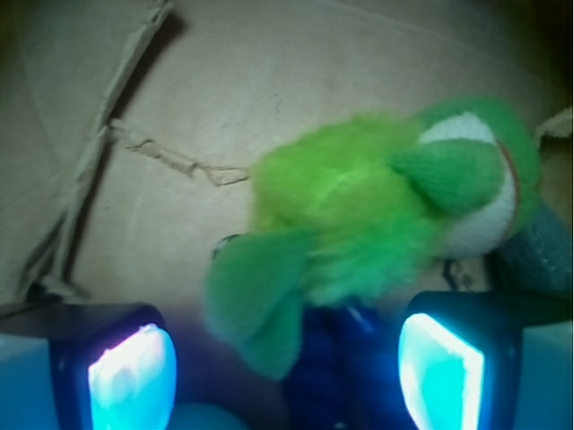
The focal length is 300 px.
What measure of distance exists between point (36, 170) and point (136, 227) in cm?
3.7

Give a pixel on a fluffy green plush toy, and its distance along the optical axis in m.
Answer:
[359,206], 0.051 m

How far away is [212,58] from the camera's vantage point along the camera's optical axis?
0.291 ft

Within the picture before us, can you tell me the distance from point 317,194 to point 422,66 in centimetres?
6.9

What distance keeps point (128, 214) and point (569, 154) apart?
0.459ft

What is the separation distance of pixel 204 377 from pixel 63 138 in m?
0.084

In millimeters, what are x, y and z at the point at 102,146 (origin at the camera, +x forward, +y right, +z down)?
(84, -50, -21)

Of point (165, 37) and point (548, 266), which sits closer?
point (548, 266)

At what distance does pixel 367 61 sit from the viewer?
0.291 ft

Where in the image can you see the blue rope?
(345, 367)

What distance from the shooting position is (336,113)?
0.088 meters

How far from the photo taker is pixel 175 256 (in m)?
0.086

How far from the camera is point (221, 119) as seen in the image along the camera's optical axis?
0.088 metres

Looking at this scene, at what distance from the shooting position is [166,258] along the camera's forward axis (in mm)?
86

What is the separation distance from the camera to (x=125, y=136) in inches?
3.42

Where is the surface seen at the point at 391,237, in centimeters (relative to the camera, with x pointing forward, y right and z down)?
(5.2, 2.1, 0.3)

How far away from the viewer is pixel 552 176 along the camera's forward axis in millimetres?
85

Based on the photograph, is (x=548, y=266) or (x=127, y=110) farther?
(x=127, y=110)

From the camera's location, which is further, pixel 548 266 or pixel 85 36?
pixel 85 36
